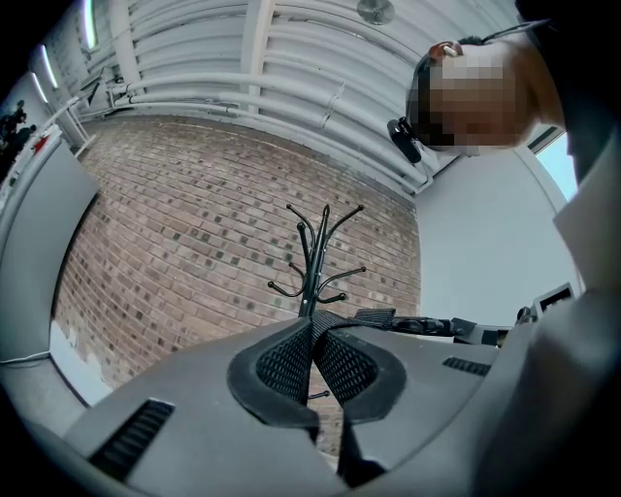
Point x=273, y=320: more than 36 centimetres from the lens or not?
Yes

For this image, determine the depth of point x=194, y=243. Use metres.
Around 0.644 metres

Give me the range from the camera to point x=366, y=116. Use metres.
Around 0.776 metres

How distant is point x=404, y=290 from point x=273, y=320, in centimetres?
Around 90.4 centimetres

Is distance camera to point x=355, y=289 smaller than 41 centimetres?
No

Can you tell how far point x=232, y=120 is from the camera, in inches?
Around 39.7 inches

